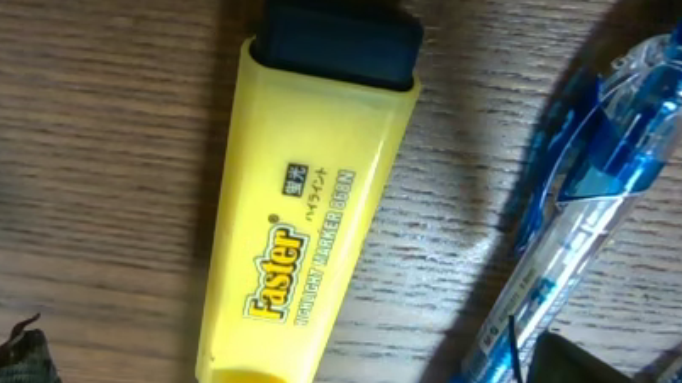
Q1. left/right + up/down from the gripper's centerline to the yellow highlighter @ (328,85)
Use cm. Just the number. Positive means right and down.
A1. 0.5, -4.9

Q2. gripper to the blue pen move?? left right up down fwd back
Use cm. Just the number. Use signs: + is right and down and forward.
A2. 5.1, -3.8, 0.8

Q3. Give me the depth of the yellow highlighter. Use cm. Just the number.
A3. 7.5

